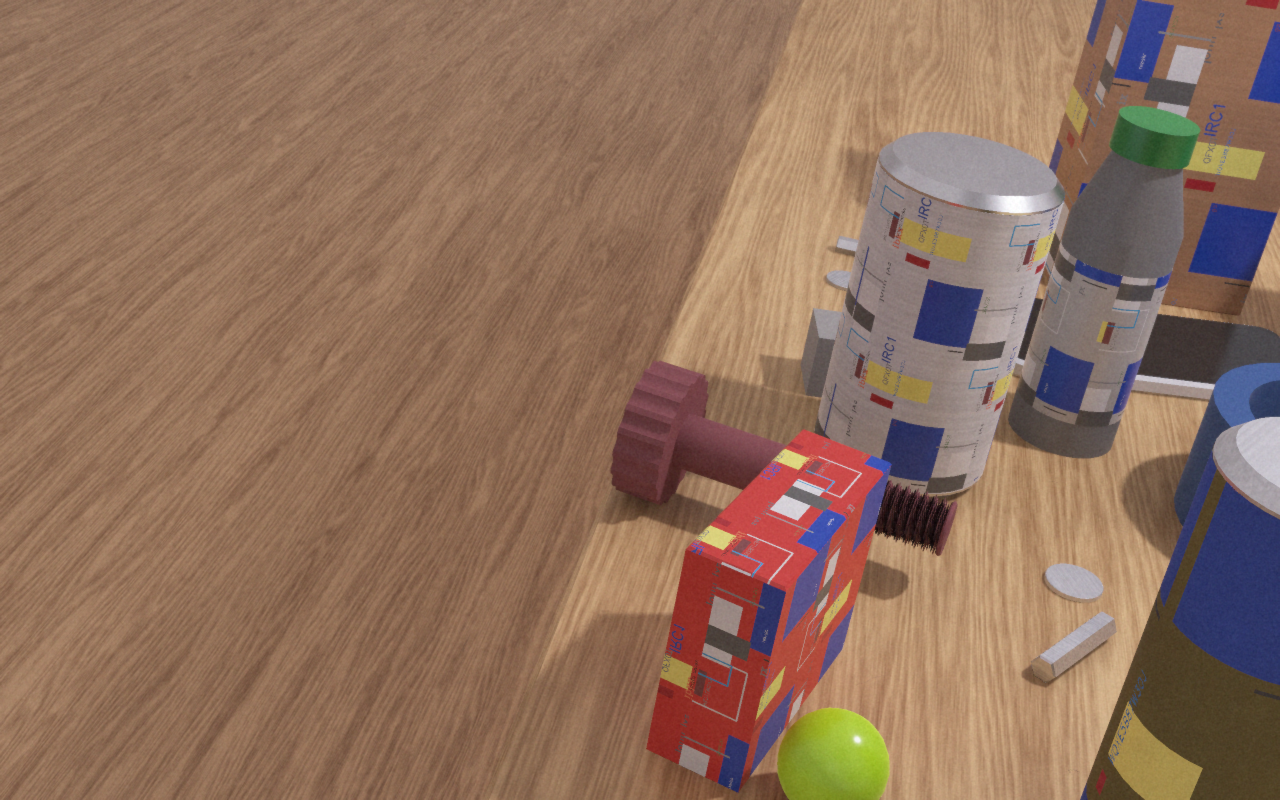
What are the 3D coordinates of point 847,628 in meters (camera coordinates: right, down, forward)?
(0.065, 0.072, 0.511)

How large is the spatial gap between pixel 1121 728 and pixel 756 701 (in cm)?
9.5

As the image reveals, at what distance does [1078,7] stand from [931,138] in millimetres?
784

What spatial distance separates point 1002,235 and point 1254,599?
0.198 meters

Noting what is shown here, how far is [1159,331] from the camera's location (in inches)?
29.50

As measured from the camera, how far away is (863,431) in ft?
1.947

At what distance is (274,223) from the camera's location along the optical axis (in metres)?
2.225

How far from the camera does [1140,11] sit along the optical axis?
0.728m

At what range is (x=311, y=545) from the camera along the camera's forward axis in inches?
62.97

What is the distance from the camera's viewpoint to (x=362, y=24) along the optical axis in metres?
3.028

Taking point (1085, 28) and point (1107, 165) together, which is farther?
point (1085, 28)

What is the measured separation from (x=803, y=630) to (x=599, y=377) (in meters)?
1.536

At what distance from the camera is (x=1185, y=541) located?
1.307ft

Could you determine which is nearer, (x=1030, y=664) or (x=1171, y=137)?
(x=1030, y=664)

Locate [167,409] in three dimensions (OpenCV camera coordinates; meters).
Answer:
(-0.515, 0.010, 1.775)

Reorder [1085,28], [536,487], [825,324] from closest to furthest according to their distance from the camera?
[825,324] → [1085,28] → [536,487]

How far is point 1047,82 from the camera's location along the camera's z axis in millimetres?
1102

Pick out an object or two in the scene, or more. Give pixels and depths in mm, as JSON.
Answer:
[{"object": "can", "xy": [938, 305], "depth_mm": 561}]
